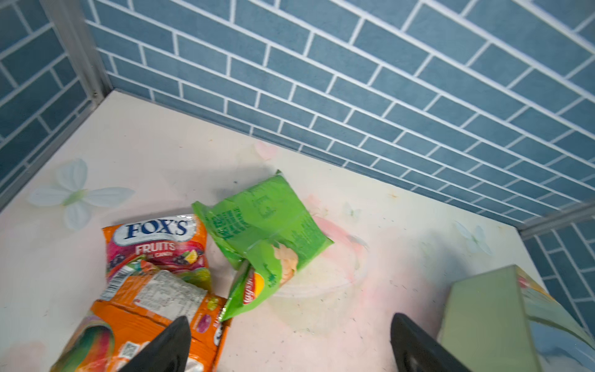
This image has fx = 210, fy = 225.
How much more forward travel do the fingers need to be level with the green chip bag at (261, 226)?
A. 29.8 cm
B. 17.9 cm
B.
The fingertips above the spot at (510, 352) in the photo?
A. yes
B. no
A.
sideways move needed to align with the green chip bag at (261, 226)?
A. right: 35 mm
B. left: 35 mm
B.
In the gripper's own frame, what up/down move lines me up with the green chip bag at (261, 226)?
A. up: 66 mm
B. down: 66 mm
B.
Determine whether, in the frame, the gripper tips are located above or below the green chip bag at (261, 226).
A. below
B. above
A.
